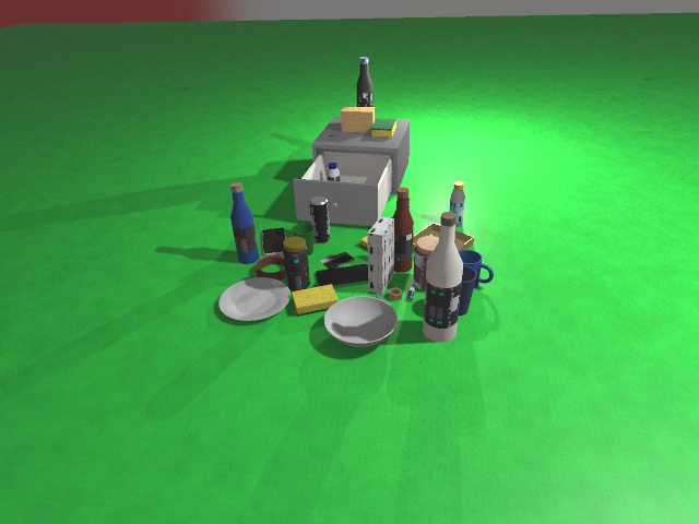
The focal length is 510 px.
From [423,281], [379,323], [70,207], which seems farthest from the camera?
[70,207]

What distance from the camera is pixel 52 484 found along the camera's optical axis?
0.882 metres

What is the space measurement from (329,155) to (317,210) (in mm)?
420

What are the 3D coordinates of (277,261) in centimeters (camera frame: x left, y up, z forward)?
(20.0, 0.2, 143.1)

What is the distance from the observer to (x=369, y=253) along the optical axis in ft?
4.101

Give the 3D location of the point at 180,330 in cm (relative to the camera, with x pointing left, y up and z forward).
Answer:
(40.0, -16.2, 121.3)

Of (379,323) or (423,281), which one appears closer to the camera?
(379,323)

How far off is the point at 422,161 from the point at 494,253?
70.6 centimetres

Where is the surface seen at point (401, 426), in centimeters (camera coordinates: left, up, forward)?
(-9.7, -30.8, 95.8)

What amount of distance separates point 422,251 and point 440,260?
0.674 ft

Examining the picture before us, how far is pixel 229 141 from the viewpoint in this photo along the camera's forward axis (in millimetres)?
2297

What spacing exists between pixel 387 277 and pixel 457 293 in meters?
0.267

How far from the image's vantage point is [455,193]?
4.997ft

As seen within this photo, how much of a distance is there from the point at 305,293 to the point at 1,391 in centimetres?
67.7

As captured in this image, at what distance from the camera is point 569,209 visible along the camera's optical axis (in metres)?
1.649

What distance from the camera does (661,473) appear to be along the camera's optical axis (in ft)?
2.817

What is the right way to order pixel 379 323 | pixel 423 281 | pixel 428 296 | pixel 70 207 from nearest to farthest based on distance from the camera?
pixel 428 296 → pixel 379 323 → pixel 423 281 → pixel 70 207

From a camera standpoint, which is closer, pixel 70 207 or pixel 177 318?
pixel 177 318

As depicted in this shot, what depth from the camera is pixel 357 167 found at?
1809 mm

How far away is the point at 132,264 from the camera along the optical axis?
57.58 inches

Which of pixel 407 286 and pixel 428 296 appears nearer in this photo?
pixel 428 296

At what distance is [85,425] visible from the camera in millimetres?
986

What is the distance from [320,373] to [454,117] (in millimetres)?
1769
